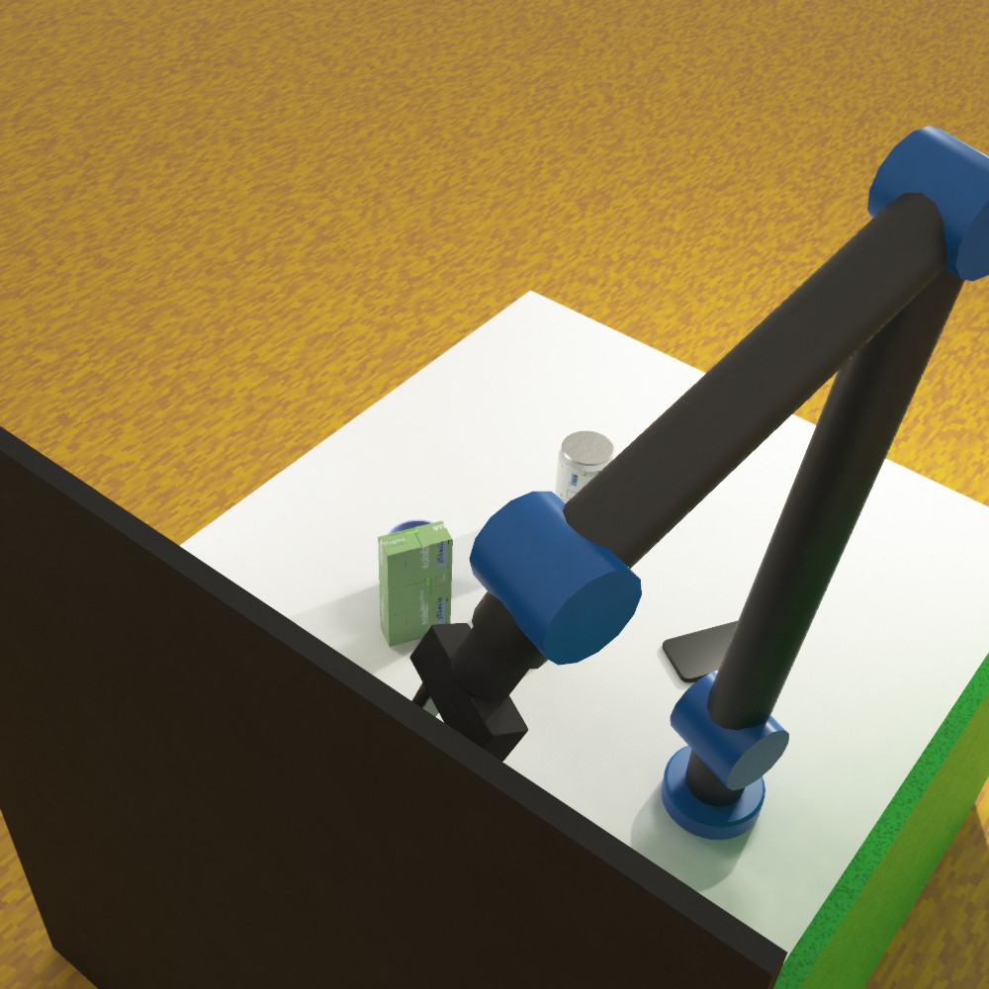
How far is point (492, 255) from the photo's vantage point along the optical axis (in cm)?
362.7

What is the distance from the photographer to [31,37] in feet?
14.674

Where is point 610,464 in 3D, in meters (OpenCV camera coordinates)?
(0.091, -0.024, 1.043)

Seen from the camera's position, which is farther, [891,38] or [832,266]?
[891,38]

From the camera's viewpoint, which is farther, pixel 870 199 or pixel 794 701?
pixel 794 701

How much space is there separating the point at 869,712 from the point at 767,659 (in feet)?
1.288

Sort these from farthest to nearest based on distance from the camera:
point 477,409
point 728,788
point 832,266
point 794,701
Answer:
point 477,409 > point 794,701 > point 728,788 > point 832,266

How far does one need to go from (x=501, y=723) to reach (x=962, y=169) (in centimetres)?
58.3

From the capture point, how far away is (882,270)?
3.496 feet

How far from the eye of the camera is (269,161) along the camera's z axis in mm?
3942

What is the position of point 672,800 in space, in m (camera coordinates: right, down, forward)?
(0.211, 0.364, 1.579)

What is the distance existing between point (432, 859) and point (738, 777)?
0.541 metres

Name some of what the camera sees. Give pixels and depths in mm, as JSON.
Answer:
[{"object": "box", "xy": [414, 582], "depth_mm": 1706}]

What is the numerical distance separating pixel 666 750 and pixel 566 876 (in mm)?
752

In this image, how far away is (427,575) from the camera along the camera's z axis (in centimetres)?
170.7

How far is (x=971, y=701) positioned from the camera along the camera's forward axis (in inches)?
50.42

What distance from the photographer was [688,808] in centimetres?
156.9

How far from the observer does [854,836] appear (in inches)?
62.64
